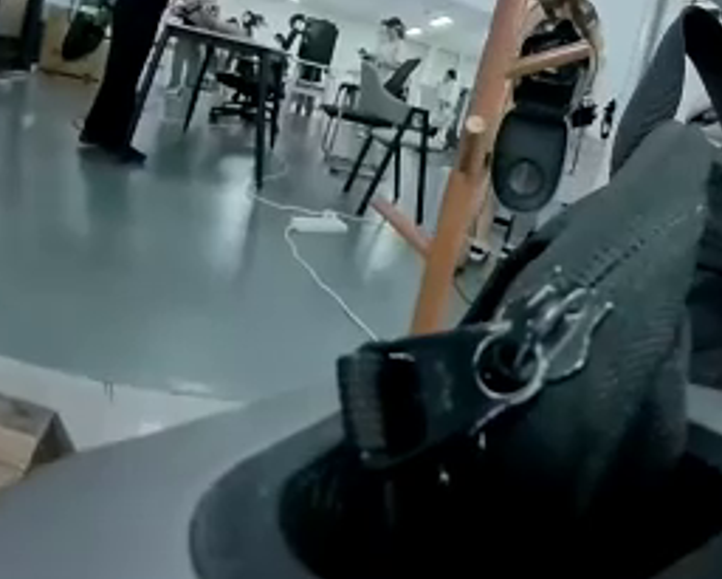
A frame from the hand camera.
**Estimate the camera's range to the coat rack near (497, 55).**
Close to 353 millimeters.

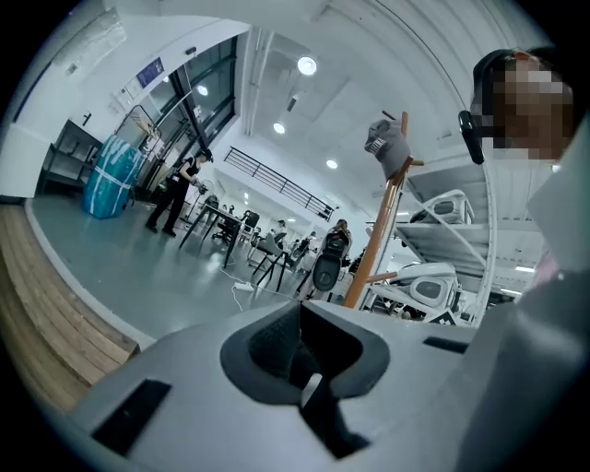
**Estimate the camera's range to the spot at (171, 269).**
Close to 1064 millimeters.

